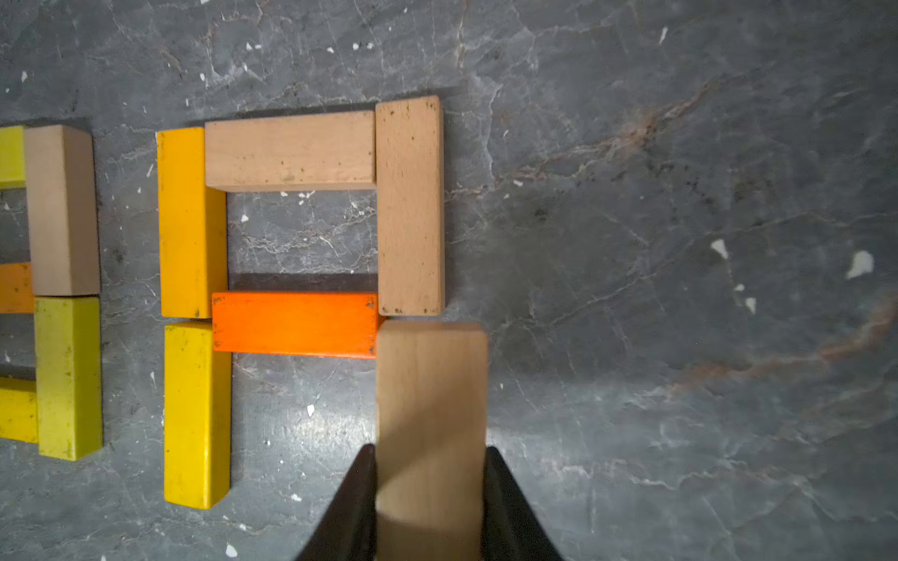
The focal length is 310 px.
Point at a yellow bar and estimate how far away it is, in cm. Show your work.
Position in the image: (67, 318)
Edge pixels: (66, 298), (71, 460)
Size in the image = √((71 − 66)² + (460 − 298)²) = 162 px
Actual size ≈ 8.9 cm
Distance from the camera = focal length × actual size / size in the image = 310 × 8.9 / 162 = 17.0 cm
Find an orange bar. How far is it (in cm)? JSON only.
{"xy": [300, 324], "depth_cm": 15.3}
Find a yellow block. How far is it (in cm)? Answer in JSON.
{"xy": [198, 369], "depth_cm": 16.4}
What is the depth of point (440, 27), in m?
0.15
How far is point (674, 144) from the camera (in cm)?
13.2
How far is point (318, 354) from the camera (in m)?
0.15
